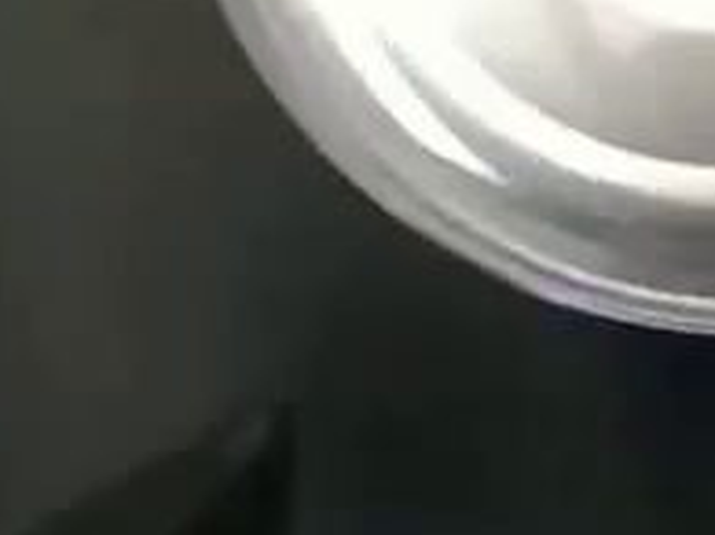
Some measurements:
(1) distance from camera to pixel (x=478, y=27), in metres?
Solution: 0.11
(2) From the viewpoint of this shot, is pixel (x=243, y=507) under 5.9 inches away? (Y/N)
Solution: Y.
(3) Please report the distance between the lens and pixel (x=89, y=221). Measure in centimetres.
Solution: 13
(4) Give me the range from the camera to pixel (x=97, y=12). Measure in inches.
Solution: 5
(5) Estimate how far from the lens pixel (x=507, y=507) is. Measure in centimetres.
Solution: 12
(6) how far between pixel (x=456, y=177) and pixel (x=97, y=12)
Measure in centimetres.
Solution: 4
